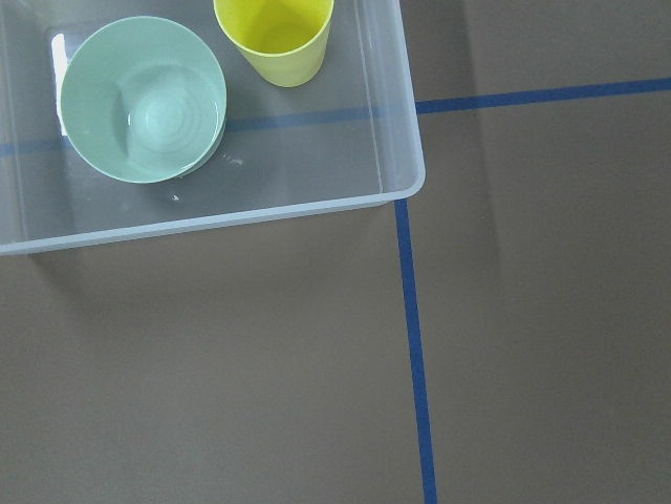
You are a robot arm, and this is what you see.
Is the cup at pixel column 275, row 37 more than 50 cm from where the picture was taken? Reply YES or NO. NO
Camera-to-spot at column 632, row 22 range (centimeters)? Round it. 39 cm
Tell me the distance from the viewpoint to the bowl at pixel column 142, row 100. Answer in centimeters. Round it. 40 cm
